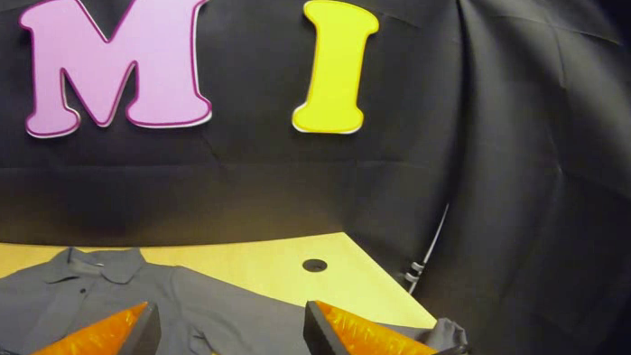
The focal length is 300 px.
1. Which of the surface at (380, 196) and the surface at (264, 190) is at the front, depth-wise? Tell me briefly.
Going with the surface at (264, 190).
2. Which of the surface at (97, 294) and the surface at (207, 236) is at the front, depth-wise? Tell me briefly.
Going with the surface at (97, 294).
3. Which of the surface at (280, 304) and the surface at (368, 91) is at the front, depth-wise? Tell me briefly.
Going with the surface at (280, 304).
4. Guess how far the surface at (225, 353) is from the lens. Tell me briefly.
Roughly 31.4 cm from the viewpoint.
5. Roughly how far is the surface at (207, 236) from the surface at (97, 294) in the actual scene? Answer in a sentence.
The distance is about 29.0 cm.
